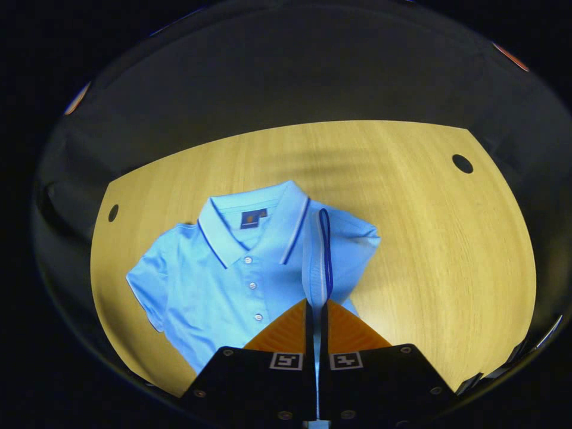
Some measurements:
the point at 386,154 depth (from camera):
297 mm
camera-to-point at 297,134 distance:
350 mm
line length the point at 199,187 to the point at 230,335:
282 mm
